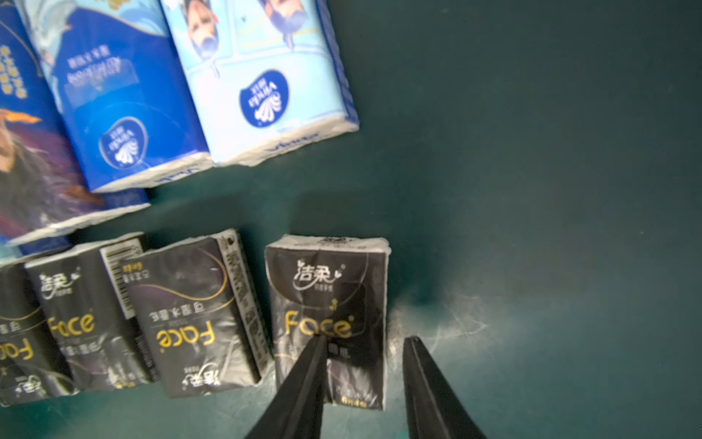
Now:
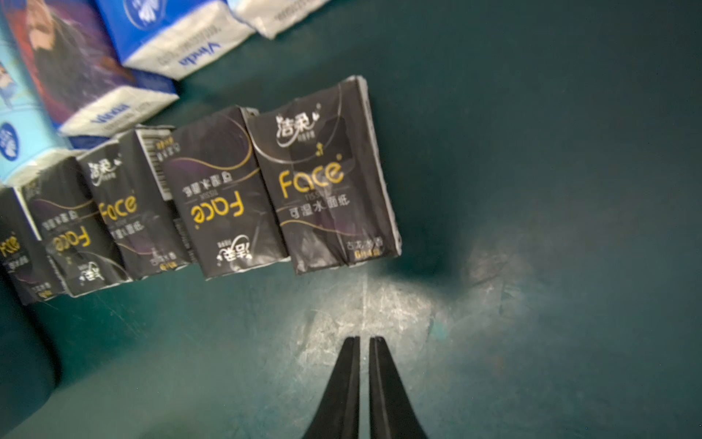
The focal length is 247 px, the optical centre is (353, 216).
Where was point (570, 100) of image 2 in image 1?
[516, 253]
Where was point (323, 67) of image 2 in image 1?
[301, 197]
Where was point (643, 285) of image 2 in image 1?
[574, 408]
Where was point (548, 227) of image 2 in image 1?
[498, 355]
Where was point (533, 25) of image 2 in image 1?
[487, 190]
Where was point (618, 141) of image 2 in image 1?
[553, 291]
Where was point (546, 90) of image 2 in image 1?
[497, 243]
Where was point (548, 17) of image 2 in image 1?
[499, 186]
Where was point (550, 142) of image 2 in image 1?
[499, 285]
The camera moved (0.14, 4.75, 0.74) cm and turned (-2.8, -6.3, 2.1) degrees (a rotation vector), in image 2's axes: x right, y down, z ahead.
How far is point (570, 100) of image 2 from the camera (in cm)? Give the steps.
Match in image 1: (516, 253)
Lens distortion: small, but non-square pixels can throw off triangulation
Depth by eye ≈ 9.1 cm
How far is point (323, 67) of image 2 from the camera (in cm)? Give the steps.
Match in image 1: (301, 197)
Lens distortion: small, but non-square pixels can throw off triangulation
Depth by eye ≈ 10.8 cm
